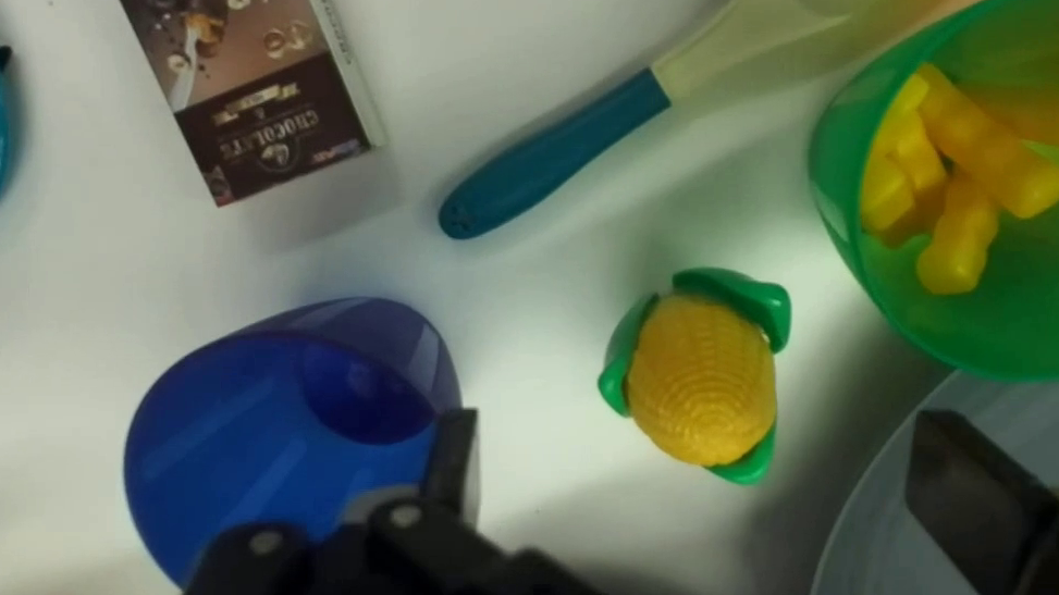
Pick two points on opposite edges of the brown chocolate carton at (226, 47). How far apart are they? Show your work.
True size ≈ 4.9 cm
Endpoints: (156, 77), (325, 7)
Size in the image = √((325 - 156)² + (77 - 7)²) = 183 px
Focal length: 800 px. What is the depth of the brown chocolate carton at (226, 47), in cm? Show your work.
Depth = focal length × true size / size in the image = 800 × 4.9 / 183 = 21.4 cm
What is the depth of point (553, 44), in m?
0.22
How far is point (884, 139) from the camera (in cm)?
19.4
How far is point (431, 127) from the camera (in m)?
0.23
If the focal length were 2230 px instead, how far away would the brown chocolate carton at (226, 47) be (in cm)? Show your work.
Depth = focal length × true size / size in the image = 2230 × 4.9 / 183 = 59.7 cm
